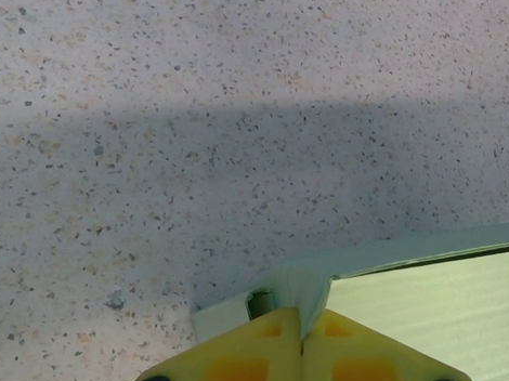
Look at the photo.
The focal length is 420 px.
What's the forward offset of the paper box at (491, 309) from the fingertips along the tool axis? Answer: 0.032m
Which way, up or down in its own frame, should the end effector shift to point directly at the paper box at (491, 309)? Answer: down
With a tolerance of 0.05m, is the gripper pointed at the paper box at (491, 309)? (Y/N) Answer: N
